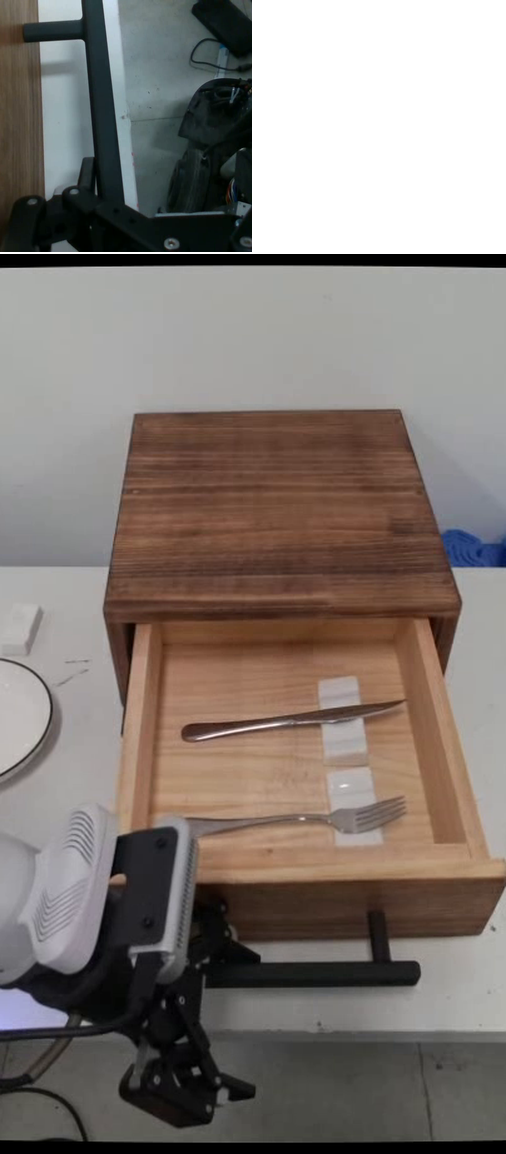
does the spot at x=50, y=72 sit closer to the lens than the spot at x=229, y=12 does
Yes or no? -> yes
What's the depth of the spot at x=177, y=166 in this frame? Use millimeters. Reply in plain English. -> Maybe 701 millimetres.
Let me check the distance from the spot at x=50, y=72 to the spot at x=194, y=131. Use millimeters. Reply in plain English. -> 468 millimetres
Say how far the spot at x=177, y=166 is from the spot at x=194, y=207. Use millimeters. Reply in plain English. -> Looks like 108 millimetres.
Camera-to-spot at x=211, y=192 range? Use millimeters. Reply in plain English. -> Roughly 620 millimetres.
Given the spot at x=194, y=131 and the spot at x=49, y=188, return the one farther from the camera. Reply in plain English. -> The spot at x=194, y=131 is more distant.
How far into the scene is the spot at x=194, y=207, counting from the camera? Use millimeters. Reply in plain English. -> 619 millimetres from the camera.
